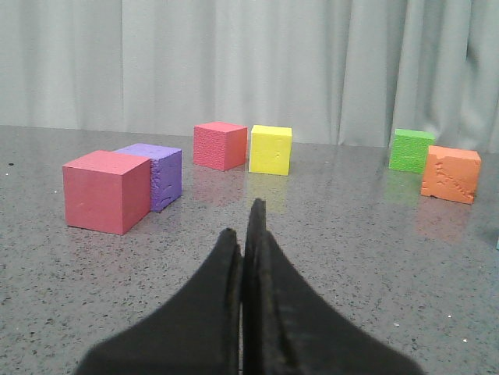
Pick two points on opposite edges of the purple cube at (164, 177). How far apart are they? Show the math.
Physical size ≈ 7.3 cm
Edge pixels: (144, 144), (176, 197)
Size in pixels = sqrt((176 - 144)^2 + (197 - 144)^2) = 62 px
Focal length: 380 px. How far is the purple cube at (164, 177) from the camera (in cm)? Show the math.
Distance from the camera = focal length * physical size / size in pixels = 380 * 7.3 / 62 = 44.7 cm
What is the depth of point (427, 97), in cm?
80.0
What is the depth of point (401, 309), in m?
0.283
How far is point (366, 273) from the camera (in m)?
0.327
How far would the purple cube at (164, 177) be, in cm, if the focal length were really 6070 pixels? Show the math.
Distance from the camera = focal length * physical size / size in pixels = 6070 * 7.3 / 62 = 714.7 cm
